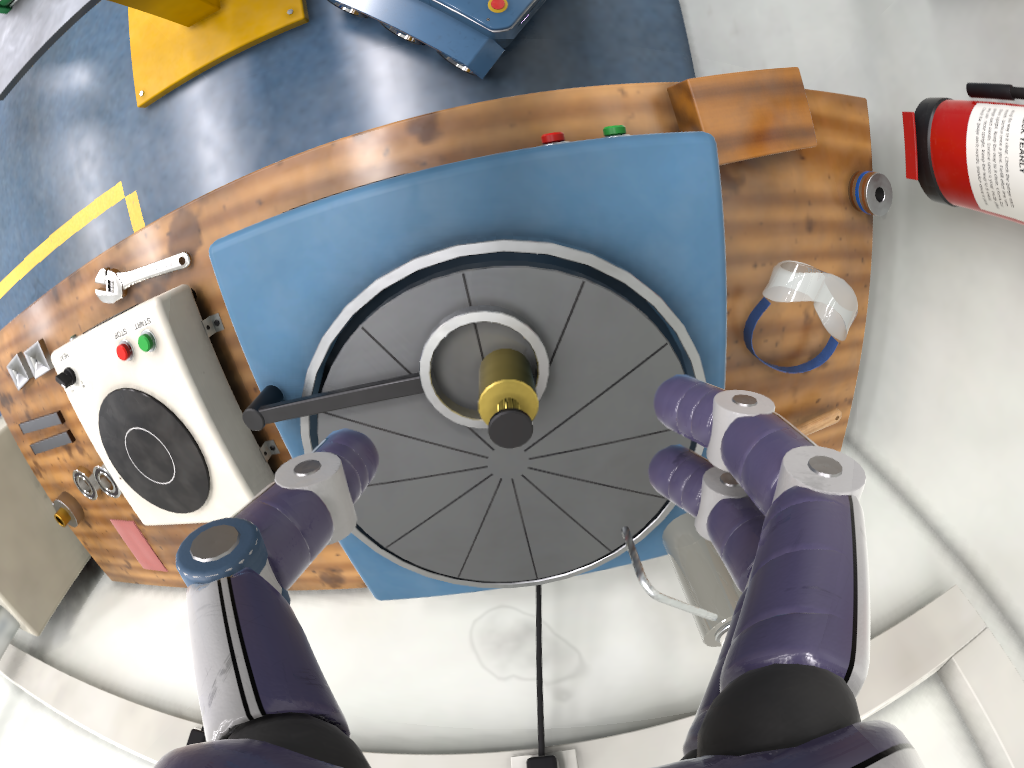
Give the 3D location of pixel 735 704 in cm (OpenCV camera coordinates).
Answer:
(2.3, 3.3, 3.3)

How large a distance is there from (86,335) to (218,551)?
629mm

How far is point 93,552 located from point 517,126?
1.362 meters

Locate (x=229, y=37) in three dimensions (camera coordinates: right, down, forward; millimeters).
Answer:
(-889, -1090, 870)

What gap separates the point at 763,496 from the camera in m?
0.075

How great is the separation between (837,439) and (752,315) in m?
0.375

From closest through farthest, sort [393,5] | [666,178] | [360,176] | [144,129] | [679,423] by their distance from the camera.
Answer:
[679,423] → [666,178] → [360,176] → [393,5] → [144,129]

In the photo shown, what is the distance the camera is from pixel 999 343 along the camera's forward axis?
1.190 ft

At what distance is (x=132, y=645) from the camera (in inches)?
23.73

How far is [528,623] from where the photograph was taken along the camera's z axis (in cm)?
63.8

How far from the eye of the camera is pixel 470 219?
33.9 centimetres

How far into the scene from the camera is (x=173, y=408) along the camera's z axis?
0.454 meters

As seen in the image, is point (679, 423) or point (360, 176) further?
point (360, 176)

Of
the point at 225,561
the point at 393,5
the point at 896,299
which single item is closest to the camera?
the point at 225,561

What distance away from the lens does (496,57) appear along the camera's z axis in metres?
0.923

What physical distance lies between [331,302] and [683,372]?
322 millimetres

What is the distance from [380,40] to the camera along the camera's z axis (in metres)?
0.990

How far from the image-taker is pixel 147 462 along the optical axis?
0.483 metres

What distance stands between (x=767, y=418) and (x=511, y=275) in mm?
268

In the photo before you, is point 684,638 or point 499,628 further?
point 499,628

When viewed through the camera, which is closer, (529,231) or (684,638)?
(529,231)

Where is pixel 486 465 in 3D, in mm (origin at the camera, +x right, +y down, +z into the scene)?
(-24, 77, 412)

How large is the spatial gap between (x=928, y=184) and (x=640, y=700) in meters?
0.793
